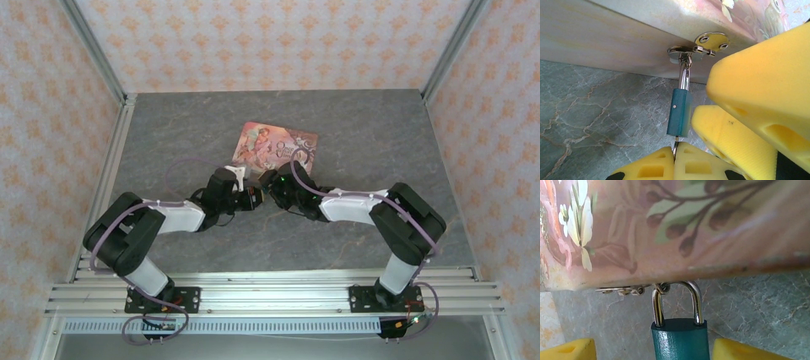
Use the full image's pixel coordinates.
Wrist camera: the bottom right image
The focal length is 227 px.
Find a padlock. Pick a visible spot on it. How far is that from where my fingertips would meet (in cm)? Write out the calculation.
Where the fingertips would meet: at (654, 347), depth ≈ 9.3 cm
Padlock: at (680, 348), depth ≈ 9.6 cm
Forward = object depth − fingertip depth = 9.6 − 9.3 = 0.3 cm
Right of the fingertips ≈ 1.1 cm
Down from the fingertips ≈ 0.1 cm
Distance = √(forward² + right² + down²) = √(0.3² + 1.1² + 0.1²) = 1.1 cm
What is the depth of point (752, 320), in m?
0.127
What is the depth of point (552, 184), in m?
0.090
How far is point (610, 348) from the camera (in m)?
0.306
